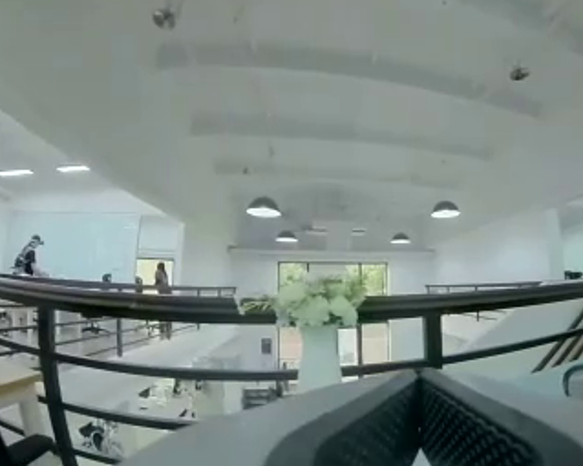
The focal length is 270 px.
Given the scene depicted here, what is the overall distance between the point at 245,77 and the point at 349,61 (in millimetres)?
1400

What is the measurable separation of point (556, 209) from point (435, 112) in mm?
2615

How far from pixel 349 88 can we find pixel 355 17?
3.685 feet

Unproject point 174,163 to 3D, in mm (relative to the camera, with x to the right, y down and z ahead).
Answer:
(-1931, -1093, 4714)

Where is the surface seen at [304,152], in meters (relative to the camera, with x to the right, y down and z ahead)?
(0.183, -1.454, 5.089)

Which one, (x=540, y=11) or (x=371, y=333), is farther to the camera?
(x=371, y=333)

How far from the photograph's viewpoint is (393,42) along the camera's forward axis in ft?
8.721

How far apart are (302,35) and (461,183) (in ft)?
14.301

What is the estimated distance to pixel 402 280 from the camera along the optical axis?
5800 mm

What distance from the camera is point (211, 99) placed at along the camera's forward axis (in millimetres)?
4172

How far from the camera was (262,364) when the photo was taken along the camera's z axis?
22.488ft

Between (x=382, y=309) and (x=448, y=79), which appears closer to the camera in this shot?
(x=382, y=309)

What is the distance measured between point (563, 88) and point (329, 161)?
4165 millimetres

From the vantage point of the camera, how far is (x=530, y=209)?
3.382m

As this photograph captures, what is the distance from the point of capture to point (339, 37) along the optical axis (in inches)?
109.48

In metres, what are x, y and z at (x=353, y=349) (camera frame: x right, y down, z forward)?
(1.533, 3.243, 7.218)

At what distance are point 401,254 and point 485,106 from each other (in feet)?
12.361

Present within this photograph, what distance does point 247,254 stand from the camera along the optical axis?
6909 millimetres

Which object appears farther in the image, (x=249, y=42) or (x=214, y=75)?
(x=214, y=75)

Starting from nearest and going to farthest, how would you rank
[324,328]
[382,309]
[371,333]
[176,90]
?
[324,328] < [382,309] < [176,90] < [371,333]

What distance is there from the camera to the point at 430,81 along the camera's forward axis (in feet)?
9.860

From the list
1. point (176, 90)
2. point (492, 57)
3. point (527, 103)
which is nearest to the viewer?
point (492, 57)

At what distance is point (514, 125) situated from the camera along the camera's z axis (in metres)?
3.244
